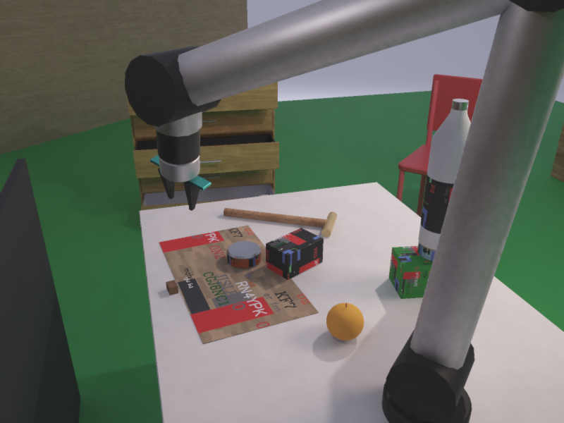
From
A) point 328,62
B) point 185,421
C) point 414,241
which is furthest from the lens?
point 414,241

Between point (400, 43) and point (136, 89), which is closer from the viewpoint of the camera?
point (400, 43)

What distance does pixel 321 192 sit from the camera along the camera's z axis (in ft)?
5.43

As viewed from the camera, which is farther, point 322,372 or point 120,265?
point 120,265

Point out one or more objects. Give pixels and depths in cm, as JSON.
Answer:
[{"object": "bottle", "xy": [443, 171], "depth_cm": 100.1}, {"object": "box", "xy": [294, 253], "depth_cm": 116.5}, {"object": "can", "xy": [244, 254], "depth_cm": 121.7}, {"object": "hammer", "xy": [286, 218], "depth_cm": 143.2}]

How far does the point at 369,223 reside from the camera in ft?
4.76

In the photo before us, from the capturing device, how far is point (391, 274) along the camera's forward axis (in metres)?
1.17

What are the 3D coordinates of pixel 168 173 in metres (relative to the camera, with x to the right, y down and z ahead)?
(-0.196, -0.067, 0.873)

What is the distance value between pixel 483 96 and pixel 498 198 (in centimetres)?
12.2

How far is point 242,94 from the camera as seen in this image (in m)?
2.66

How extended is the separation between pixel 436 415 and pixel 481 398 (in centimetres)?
15.4

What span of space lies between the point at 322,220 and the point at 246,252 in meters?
0.28

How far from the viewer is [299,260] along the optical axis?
3.897 feet

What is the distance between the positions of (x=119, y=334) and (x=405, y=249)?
138.4 centimetres

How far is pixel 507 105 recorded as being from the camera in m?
0.56

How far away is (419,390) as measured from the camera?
74.9 centimetres

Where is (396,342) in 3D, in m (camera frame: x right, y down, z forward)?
(0.224, 0.257, 0.984)

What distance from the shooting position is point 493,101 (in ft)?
1.86
